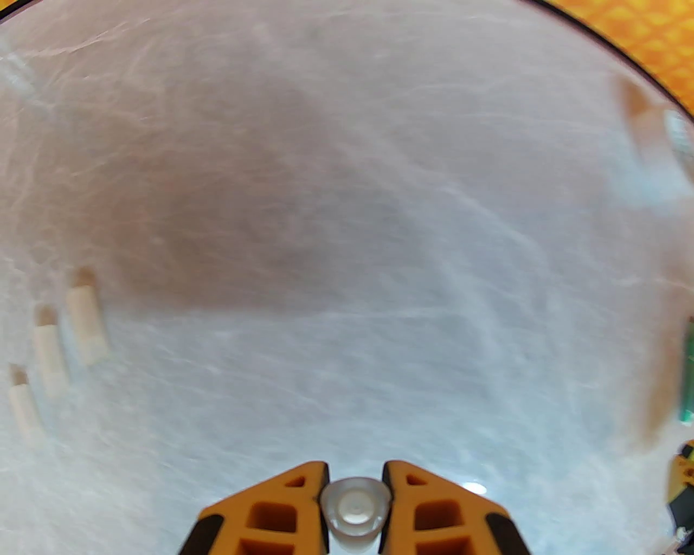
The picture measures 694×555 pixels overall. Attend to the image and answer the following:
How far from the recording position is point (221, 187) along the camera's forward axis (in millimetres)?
157

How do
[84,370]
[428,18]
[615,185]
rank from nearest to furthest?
[84,370], [428,18], [615,185]

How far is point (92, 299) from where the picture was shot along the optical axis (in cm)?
14.4

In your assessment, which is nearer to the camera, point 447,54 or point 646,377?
point 447,54

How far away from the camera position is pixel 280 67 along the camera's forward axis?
0.531ft

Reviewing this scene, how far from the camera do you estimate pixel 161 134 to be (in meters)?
0.15

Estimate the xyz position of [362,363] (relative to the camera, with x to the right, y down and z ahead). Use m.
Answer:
(0.008, 0.034, 0.169)

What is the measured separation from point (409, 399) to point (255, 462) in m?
0.08

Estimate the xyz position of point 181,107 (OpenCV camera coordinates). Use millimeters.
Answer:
(-83, -93, 152)

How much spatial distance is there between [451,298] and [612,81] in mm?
281

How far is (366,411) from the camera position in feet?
0.56

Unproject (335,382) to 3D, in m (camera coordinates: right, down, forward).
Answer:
(-0.005, 0.042, 0.167)

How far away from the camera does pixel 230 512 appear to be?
0.200 feet

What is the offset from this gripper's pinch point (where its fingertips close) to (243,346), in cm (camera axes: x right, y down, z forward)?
(-4.1, -2.1, 6.7)

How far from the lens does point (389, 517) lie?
0.214 ft

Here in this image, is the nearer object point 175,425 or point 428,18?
point 175,425

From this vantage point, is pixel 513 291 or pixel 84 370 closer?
pixel 84 370

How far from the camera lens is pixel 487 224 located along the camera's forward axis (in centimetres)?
18.2

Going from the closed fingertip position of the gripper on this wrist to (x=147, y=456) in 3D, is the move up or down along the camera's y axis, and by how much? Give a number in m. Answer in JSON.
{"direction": "down", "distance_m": 0.038}

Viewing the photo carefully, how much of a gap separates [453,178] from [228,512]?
17.7 cm

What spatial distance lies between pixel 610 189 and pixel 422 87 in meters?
0.16

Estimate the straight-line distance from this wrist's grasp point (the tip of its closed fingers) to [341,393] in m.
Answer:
0.08

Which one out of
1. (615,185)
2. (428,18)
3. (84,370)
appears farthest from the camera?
(615,185)

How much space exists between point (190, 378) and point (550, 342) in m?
0.20

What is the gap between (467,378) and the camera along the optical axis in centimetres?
18.0

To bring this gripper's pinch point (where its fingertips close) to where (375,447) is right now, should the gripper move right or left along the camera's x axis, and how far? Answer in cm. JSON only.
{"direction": "right", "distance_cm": 2.0}

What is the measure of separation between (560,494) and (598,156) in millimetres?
251
